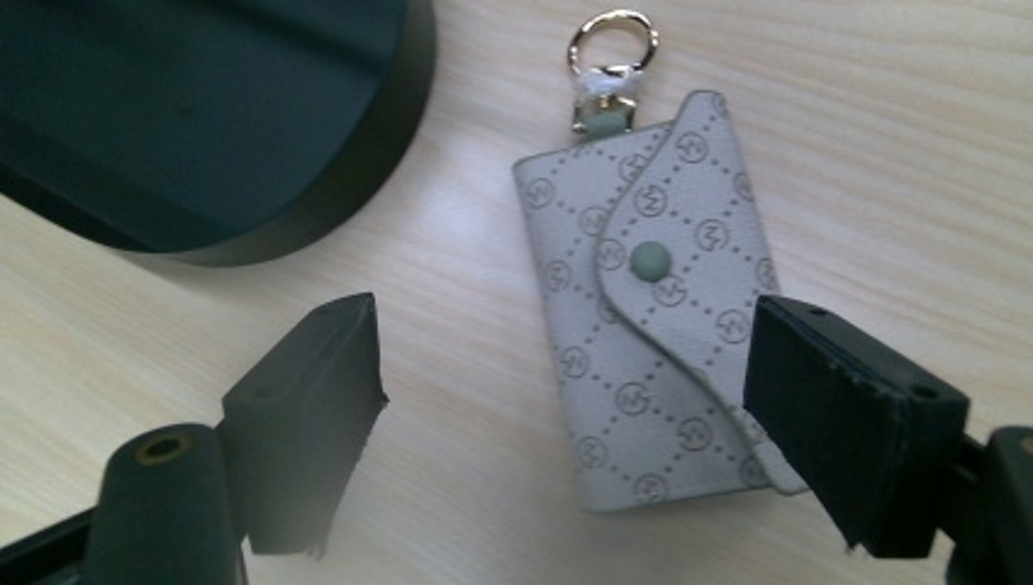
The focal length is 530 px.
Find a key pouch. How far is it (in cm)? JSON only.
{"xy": [659, 354], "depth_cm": 13.9}
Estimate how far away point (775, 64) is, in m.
0.164
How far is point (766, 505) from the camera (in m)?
0.151
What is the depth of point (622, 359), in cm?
14.1
